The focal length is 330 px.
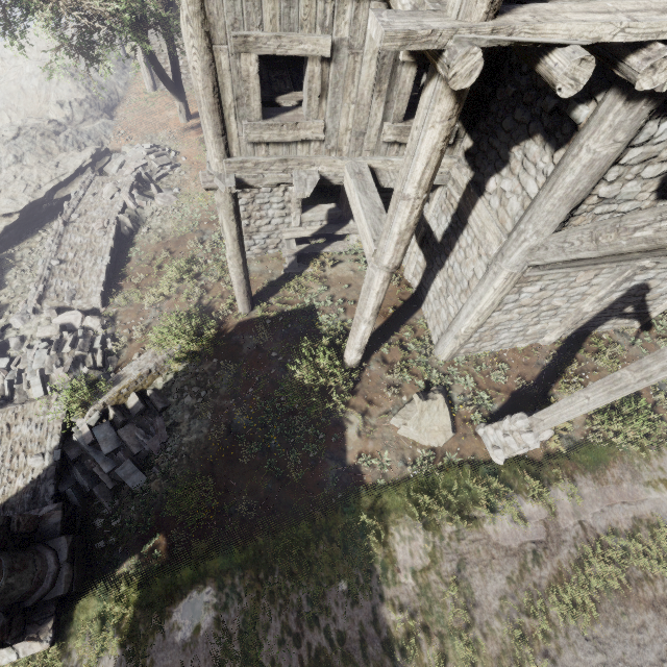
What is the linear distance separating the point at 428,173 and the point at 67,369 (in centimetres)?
966

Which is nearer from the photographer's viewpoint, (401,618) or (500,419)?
(401,618)

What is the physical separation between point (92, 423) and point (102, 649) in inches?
168

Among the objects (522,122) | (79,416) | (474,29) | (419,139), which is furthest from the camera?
(79,416)

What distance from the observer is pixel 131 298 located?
10406 millimetres

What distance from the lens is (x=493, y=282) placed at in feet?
19.4

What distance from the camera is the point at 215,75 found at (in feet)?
15.8

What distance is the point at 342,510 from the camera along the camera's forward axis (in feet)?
21.3

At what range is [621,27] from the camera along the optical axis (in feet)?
9.39

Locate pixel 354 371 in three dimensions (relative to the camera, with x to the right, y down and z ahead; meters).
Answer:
(0.52, 0.93, 8.13)

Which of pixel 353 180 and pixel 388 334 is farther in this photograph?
pixel 388 334

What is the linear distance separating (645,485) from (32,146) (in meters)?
23.3

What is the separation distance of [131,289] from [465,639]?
469 inches

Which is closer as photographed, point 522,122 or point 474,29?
point 474,29

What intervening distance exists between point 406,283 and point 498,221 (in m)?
3.94

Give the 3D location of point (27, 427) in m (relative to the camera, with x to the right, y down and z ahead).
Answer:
(-7.26, 2.24, 7.92)

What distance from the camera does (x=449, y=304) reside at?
750 cm

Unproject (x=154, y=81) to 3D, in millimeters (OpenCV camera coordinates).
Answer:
(-10367, -14598, 19344)

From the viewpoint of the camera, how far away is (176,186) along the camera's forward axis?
549 inches

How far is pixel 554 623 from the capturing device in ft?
18.0

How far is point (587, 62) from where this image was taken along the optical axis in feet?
9.27

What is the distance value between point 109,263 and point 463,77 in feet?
38.3

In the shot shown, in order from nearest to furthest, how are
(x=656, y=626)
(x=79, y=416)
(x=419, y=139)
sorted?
(x=419, y=139) < (x=656, y=626) < (x=79, y=416)
